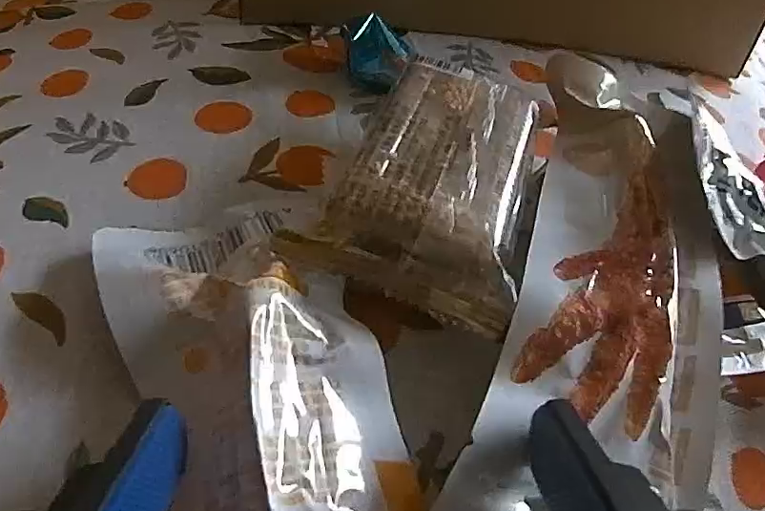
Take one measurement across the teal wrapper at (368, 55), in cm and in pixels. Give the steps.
Real size ≈ 2.6 cm
Edges: (348, 77), (393, 30)
Apparent size = sqrt((393 - 348)^2 + (77 - 30)^2) = 65 px
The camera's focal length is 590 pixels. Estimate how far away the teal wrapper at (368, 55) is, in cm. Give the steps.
Distance = focal length * real size / apparent size = 590 * 2.6 / 65 = 23.6 cm
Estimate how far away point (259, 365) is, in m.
0.12
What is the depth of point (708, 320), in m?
0.15
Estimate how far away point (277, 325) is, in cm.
12.6
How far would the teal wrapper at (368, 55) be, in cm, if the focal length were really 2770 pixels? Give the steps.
Distance = focal length * real size / apparent size = 2770 * 2.6 / 65 = 110.8 cm
